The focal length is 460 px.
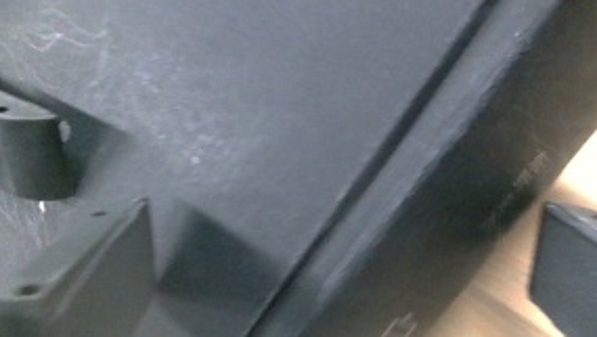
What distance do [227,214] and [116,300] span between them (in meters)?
0.027

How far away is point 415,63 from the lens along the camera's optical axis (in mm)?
79

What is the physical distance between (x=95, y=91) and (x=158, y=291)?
5.7 centimetres

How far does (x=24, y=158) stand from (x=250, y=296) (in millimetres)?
62

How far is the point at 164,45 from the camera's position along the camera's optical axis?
0.108 metres

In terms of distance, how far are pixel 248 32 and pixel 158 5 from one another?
0.030 metres

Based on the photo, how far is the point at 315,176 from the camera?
0.085 meters

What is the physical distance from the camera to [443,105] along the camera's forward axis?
7.8 centimetres

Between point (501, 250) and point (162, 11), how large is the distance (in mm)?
120

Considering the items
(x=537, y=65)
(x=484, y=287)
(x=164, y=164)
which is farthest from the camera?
(x=484, y=287)

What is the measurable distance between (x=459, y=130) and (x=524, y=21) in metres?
0.020

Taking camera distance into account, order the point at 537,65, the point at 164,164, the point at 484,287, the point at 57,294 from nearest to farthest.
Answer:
the point at 57,294, the point at 537,65, the point at 164,164, the point at 484,287

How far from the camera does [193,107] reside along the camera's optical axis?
0.101m

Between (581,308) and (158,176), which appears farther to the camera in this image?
(158,176)

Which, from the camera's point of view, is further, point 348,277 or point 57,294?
point 348,277

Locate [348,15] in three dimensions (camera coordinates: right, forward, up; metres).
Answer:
(0.009, 0.085, 0.028)

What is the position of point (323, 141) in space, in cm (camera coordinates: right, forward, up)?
(0.5, 8.5, 0.5)

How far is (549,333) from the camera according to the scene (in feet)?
0.400

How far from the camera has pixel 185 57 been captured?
0.104 metres

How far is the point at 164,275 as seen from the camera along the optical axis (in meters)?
0.093

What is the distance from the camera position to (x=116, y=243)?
0.073m

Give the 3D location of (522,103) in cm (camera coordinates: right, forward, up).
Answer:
(4.1, 8.4, 1.2)

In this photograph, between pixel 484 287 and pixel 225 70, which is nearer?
pixel 225 70
